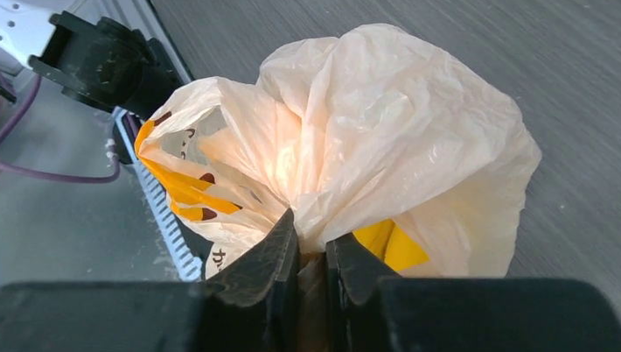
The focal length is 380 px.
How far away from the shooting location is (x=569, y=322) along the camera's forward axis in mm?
32

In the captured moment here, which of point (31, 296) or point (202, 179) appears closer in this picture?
point (31, 296)

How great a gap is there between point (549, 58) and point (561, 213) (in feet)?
0.441

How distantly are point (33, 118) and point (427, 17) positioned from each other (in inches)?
24.42

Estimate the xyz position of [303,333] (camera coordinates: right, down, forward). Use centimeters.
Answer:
(-0.2, 4.1, 9.9)

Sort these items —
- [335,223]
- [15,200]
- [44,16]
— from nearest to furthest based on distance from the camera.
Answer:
[335,223] < [44,16] < [15,200]

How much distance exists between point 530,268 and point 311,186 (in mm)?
253

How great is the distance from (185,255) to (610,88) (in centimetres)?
43.7

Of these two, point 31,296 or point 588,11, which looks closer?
point 31,296

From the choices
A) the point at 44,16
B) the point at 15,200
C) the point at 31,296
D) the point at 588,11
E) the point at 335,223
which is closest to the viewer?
the point at 31,296

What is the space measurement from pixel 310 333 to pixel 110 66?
376mm

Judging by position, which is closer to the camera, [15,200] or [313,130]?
[313,130]

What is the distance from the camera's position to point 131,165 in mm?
500

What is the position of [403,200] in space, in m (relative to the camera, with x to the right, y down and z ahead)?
(0.028, 0.007, 0.111)

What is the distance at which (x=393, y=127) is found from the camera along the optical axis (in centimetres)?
12.0

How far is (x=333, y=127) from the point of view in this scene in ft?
0.420

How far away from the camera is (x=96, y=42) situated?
1.213 feet

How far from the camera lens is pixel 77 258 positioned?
503mm

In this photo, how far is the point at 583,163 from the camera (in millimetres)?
293

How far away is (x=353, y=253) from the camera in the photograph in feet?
0.318

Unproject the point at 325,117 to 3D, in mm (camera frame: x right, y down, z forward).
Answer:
(5, -20, 133)

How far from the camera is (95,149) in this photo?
538mm

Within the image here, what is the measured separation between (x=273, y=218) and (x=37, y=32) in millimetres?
363
